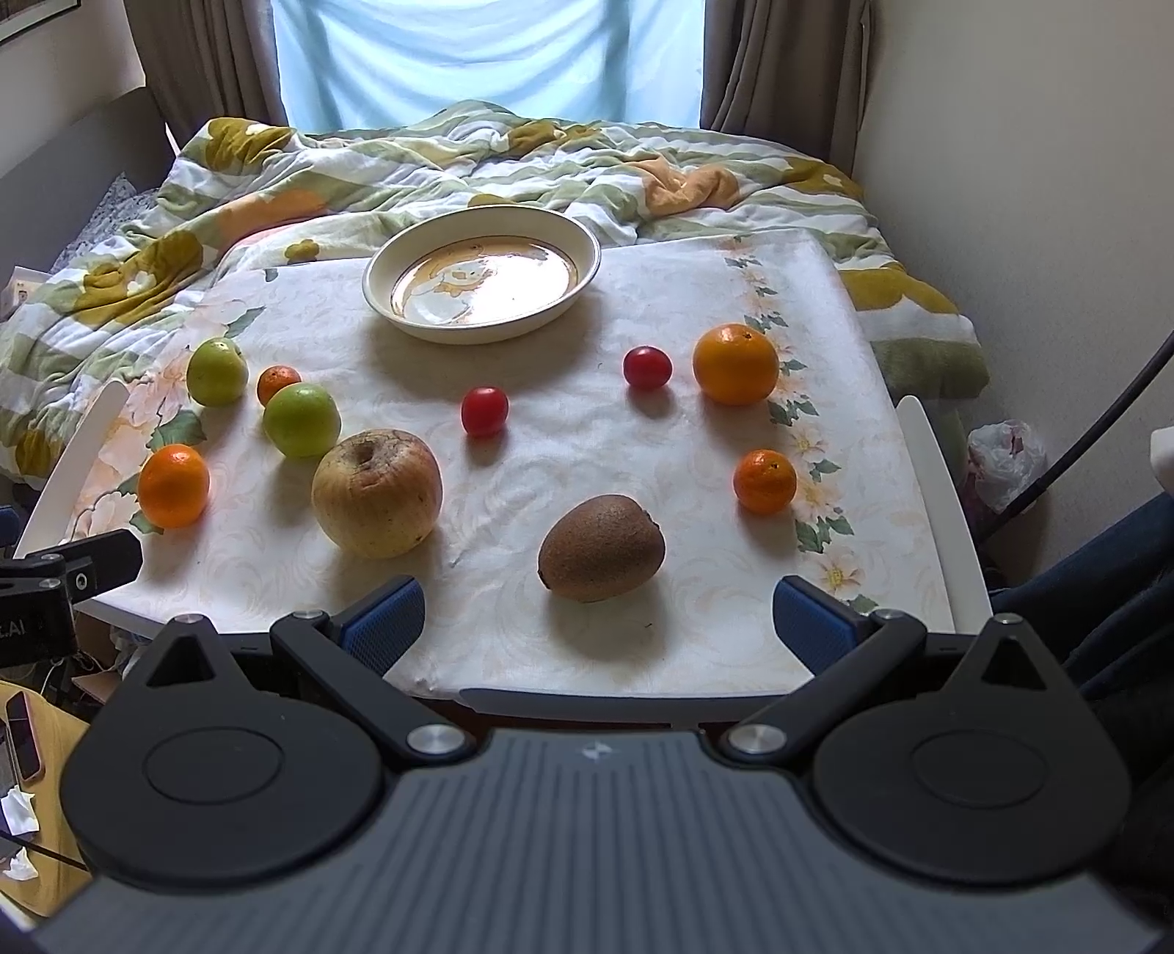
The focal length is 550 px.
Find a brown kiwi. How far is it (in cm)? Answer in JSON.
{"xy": [602, 547], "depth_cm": 25.3}
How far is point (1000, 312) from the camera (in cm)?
72.7
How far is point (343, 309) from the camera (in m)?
0.434
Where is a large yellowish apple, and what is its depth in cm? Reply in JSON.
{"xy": [376, 491], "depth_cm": 24.7}
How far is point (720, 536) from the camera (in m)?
0.299
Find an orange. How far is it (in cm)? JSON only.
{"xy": [173, 485], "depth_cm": 27.1}
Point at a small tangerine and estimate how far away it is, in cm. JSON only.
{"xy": [765, 481], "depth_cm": 29.2}
